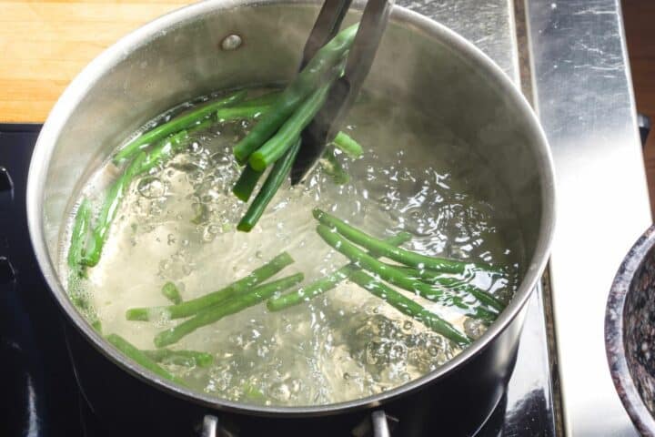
[INFO] the green bean at column 390, row 248 distance to camera: 22.4 inches
[INFO] camera range to the point at column 206, row 126: 24.8 inches
[INFO] the point at column 96, row 72 camera range: 22.4 inches
[INFO] sensor-to-point at column 252, row 186 distance: 21.7 inches
[INFO] 3D distance between the point at column 96, row 72 and the green bean at column 390, row 248: 6.4 inches
[INFO] the point at column 446, row 279 z distance from camera: 22.3 inches
[INFO] point-to-point distance the point at column 252, row 186–the point at column 206, row 126: 3.6 inches
